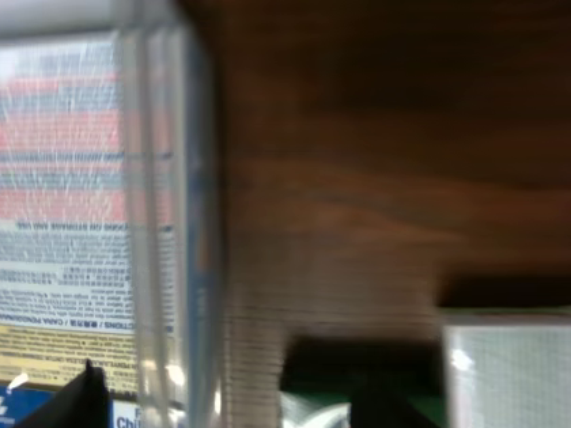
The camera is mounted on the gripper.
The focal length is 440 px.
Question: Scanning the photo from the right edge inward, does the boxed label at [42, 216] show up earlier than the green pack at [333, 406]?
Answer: no

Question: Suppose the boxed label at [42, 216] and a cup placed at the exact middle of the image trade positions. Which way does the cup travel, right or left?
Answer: left

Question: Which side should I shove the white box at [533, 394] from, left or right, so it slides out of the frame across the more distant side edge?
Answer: right

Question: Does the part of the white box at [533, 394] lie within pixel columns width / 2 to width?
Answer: yes

